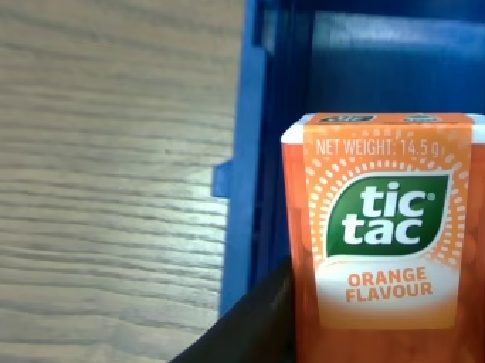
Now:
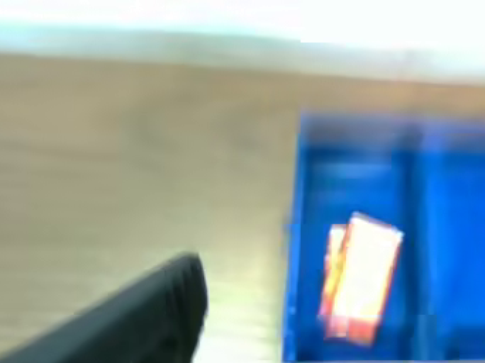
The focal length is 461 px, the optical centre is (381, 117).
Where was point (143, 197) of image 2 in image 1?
[2, 65]
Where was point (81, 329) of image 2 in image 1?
on the gripper
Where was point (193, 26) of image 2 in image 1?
out of view
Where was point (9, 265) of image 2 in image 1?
out of view
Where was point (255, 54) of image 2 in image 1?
out of view
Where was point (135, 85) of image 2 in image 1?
out of view
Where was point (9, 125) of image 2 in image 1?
out of view
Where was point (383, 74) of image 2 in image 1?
out of view
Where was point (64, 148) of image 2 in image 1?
out of view
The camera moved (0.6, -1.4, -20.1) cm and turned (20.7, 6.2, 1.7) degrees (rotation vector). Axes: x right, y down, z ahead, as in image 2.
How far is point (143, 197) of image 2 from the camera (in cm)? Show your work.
In image 1: (2, 65)
Lens distortion: too large to triangulate
Depth ≈ 38.2 cm
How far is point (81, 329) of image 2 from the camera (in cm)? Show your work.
In image 1: it moves with the camera, so can't triangulate
Depth ≈ 6.7 cm
